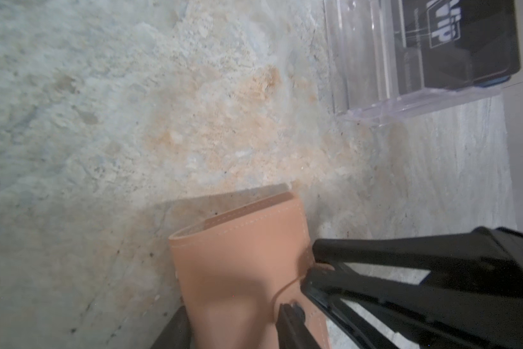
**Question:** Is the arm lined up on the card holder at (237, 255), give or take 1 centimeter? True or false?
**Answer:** False.

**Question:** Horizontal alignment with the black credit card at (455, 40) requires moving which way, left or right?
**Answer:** Right.

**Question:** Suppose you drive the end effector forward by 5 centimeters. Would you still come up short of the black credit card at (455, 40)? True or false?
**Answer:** True.

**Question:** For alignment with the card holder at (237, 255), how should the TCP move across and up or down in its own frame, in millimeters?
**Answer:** Right: 2 millimeters / up: 24 millimeters.

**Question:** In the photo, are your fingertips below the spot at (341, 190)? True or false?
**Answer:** True.

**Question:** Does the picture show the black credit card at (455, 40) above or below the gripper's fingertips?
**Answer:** Above.

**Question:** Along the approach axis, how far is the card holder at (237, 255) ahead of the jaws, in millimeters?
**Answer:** 9 millimeters.

